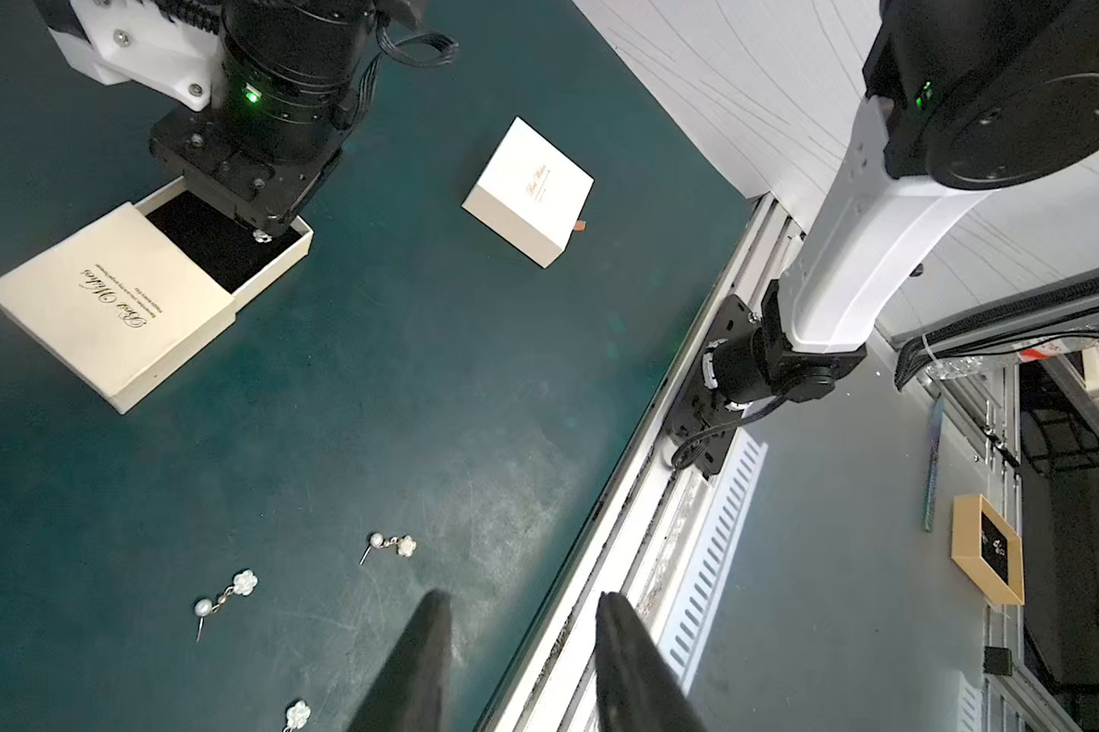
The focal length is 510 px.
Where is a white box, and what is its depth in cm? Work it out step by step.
Location: (527, 198)
Endpoints: (489, 161), (574, 224)
Size in the image = sqrt((574 - 489)^2 + (224 - 161)^2) = 106 px
True size: about 8.8 cm
Depth = focal length * true size / size in the image = 510 * 8.8 / 106 = 42.3 cm
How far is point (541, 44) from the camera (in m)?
0.56
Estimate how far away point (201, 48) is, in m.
0.24
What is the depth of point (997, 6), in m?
0.17
